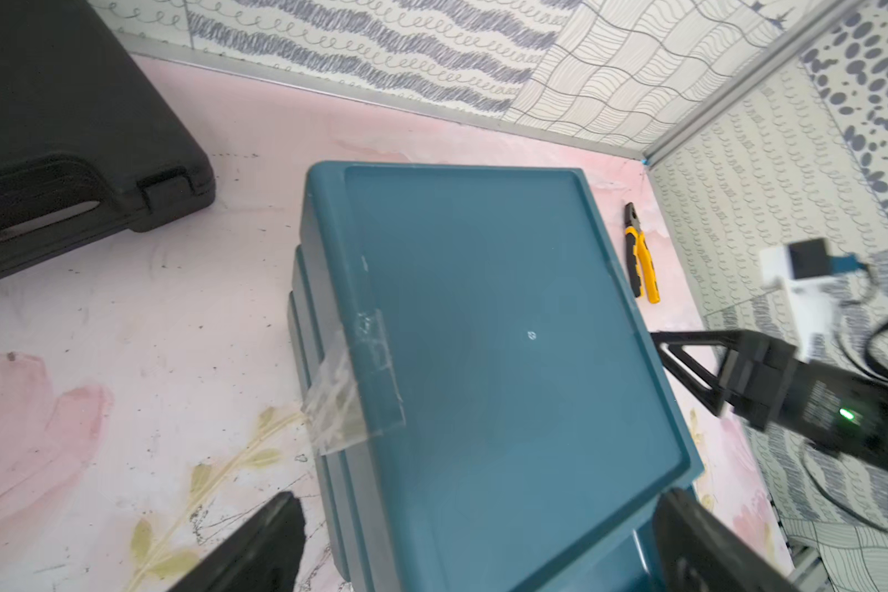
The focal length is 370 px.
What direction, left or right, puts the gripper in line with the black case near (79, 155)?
Hmm, left.
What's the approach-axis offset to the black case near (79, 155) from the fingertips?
Roughly 21.8 cm.
